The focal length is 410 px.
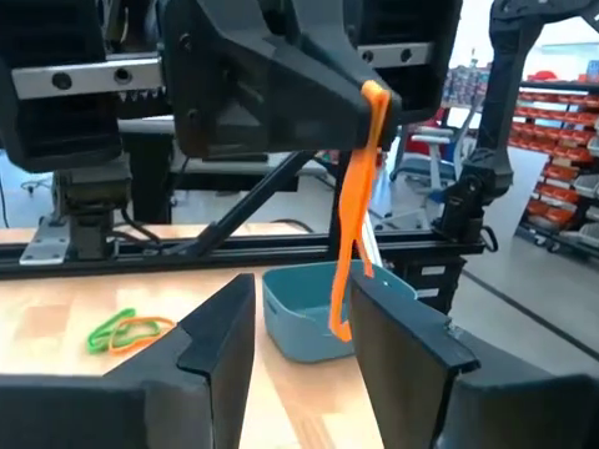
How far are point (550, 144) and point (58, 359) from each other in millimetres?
3835

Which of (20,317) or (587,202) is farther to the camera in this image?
(587,202)

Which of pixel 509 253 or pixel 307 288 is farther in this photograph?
pixel 509 253

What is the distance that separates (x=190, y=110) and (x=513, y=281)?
2.907 m

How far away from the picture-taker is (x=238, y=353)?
7.6cm

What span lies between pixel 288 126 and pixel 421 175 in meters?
3.397

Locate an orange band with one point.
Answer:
[353,218]

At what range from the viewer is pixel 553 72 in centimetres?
350.2

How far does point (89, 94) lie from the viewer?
14.3 centimetres

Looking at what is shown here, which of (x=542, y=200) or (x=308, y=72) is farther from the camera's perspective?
(x=542, y=200)

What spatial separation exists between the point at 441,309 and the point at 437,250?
4.63 inches

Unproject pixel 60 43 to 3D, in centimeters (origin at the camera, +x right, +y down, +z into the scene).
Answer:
(-8.0, -6.1, 12.9)

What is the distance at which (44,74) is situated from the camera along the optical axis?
4.96 inches

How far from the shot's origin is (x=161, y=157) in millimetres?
818

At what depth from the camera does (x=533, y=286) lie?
2.617 meters

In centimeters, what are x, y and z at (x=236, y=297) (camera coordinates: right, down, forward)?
(-1.4, 1.6, 8.6)

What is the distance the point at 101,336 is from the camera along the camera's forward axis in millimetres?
385

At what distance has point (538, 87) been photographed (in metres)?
3.498
